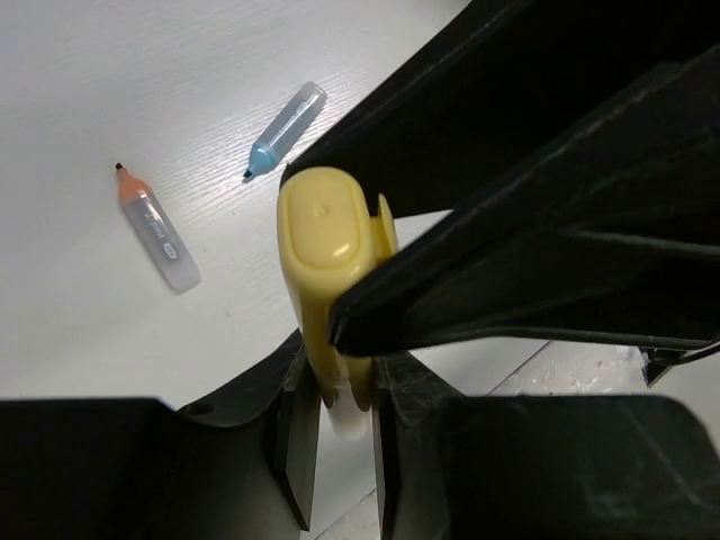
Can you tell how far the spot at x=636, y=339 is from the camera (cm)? 8.4 cm
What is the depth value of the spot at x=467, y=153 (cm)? 8.6 cm
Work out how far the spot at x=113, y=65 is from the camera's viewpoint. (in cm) 33.1 cm
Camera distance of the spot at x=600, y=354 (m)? 0.453 m
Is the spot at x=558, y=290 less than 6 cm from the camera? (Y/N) N
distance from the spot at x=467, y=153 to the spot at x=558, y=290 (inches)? 1.2 in
